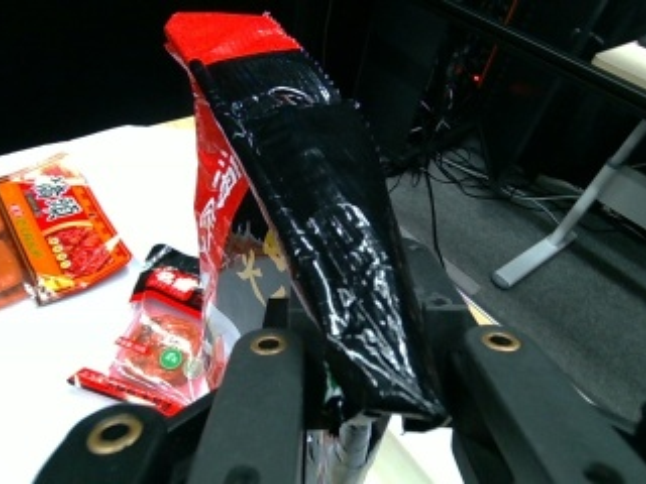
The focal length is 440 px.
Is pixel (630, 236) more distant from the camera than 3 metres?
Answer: no
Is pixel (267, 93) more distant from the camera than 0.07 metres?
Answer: yes
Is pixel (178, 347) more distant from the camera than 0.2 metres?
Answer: yes
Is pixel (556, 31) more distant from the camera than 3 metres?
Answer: no
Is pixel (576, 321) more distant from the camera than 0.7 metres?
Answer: yes
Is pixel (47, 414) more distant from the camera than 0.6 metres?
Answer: no
